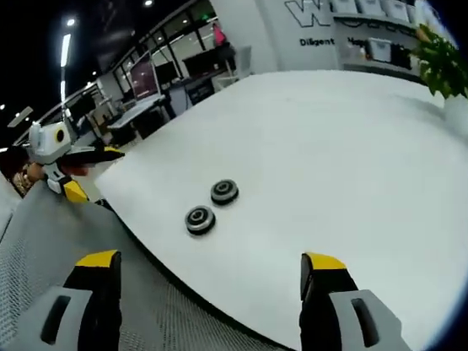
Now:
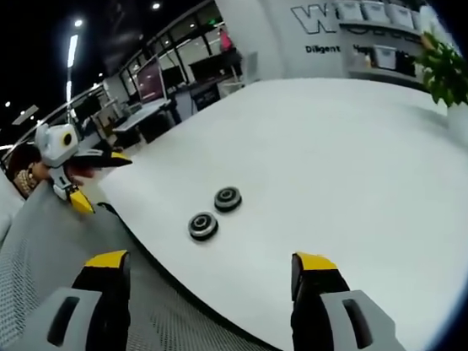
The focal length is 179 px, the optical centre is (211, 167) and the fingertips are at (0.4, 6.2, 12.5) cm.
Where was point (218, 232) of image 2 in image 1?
[215, 226]
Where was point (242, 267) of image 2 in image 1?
[241, 262]
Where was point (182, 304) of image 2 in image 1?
[180, 299]
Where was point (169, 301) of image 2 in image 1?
[167, 296]
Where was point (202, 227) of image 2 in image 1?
[199, 221]
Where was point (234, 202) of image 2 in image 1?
[231, 195]
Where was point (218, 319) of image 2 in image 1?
[218, 314]
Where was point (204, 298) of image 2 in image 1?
[203, 294]
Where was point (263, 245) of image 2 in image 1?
[262, 238]
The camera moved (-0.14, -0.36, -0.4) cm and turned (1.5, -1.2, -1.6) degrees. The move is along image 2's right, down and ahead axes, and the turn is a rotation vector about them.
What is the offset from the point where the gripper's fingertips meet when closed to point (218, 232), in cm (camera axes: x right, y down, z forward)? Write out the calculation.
Match in image 1: (215, 226)
Lens distortion: small
Without the rotation = (215, 226) rotated by (-1.5, 1.2, 1.6) degrees = (217, 231)
Shift in x = 217 - 218 = -1 px, too small to triangulate
Estimated depth ≈ 24.4 cm
Right of the camera ≈ 0.9 cm
Down from the camera ≈ 9.4 cm
Offset = (right, down, depth) - fingertips = (0.9, 9.4, 24.4) - (0.4, 6.2, 12.5) = (0.5, 3.2, 11.9) cm
If I closed now, would that point be between the fingertips? no
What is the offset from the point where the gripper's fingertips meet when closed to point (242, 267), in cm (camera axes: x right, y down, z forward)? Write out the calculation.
Match in image 1: (241, 262)
Lens distortion: too large to triangulate
Estimated depth ≈ 18.7 cm
Right of the camera ≈ 3.7 cm
Down from the camera ≈ 12.0 cm
Offset = (right, down, depth) - fingertips = (3.7, 12.0, 18.7) - (0.4, 6.2, 12.5) = (3.3, 5.8, 6.2) cm
If I closed now, would that point be between the fingertips? no
